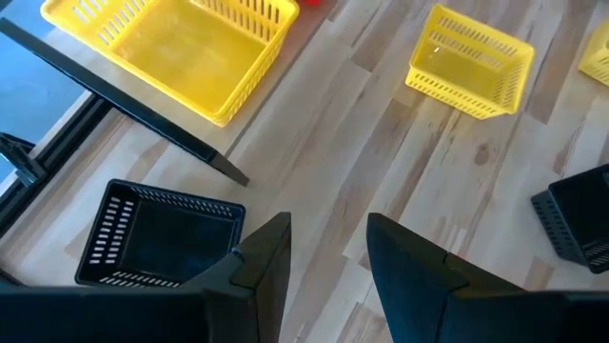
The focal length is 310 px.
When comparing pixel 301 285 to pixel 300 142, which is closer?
pixel 301 285

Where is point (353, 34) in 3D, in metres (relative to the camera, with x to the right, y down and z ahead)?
(0.072, -0.214, 0.472)

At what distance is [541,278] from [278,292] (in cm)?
47.5

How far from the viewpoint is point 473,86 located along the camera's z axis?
46.8 centimetres

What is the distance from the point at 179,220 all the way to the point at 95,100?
19.4 cm

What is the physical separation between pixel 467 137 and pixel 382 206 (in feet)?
0.553

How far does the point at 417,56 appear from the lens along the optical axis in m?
0.450

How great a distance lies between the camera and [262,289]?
61 mm

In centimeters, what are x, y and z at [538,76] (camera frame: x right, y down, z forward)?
(36.8, -15.5, 48.4)

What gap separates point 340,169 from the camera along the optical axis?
42.1 centimetres

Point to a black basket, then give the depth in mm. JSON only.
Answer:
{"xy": [156, 233], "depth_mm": 379}

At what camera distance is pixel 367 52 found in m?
0.467

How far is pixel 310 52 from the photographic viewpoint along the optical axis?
458mm

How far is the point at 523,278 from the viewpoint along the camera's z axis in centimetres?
40.8

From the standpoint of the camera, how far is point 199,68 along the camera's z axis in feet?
1.363

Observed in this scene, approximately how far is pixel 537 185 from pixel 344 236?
0.293 metres

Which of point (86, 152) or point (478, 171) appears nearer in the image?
point (86, 152)
